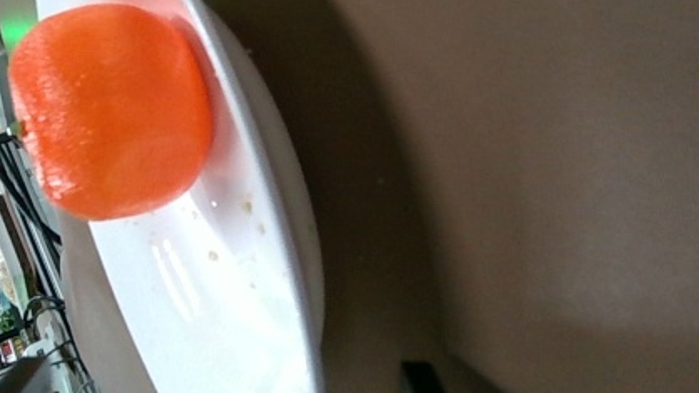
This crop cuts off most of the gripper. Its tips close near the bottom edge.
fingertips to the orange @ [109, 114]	82 mm
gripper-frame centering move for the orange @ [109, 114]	left by 36 mm, up by 65 mm
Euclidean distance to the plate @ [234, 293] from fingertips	68 mm
